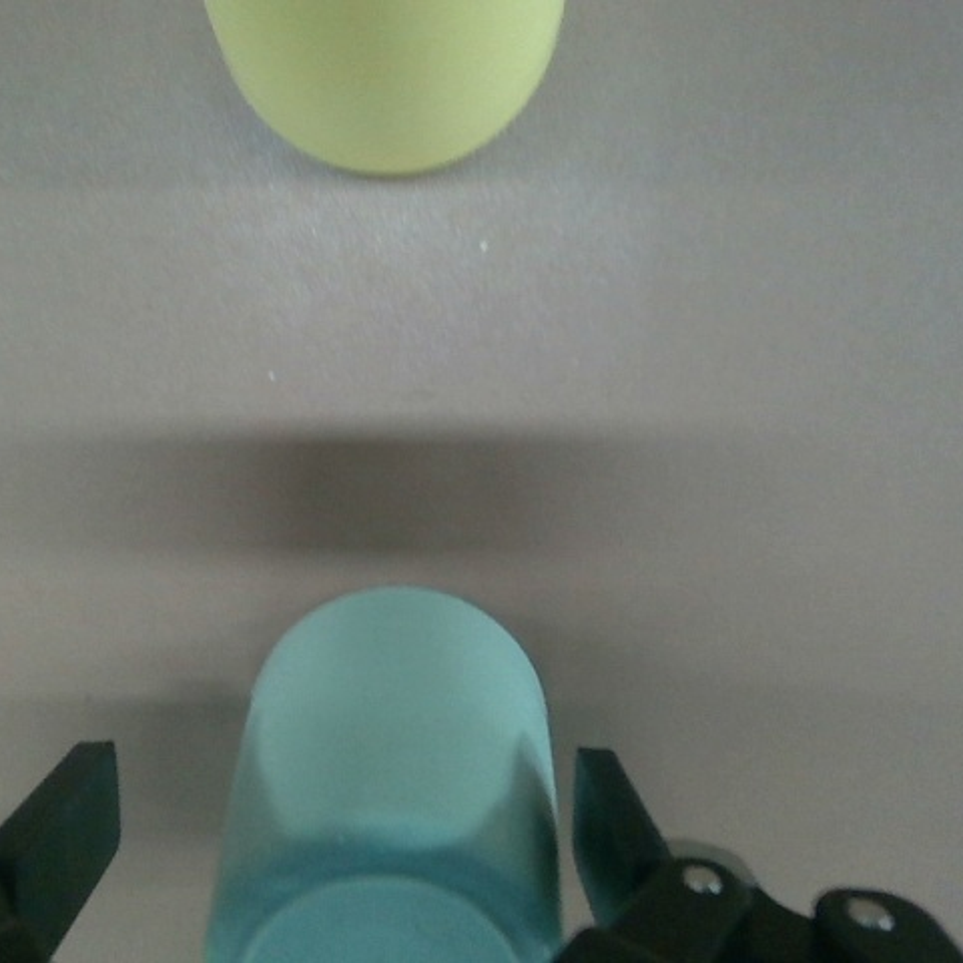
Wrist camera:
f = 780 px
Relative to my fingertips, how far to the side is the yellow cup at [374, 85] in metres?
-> 0.005 m right.
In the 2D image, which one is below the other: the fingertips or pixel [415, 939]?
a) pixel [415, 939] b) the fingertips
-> a) pixel [415, 939]
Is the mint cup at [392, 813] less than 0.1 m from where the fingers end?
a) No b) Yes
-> b) Yes
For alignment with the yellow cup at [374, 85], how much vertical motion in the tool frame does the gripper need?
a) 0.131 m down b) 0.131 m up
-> b) 0.131 m up
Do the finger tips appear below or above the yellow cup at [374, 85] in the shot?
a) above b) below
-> b) below
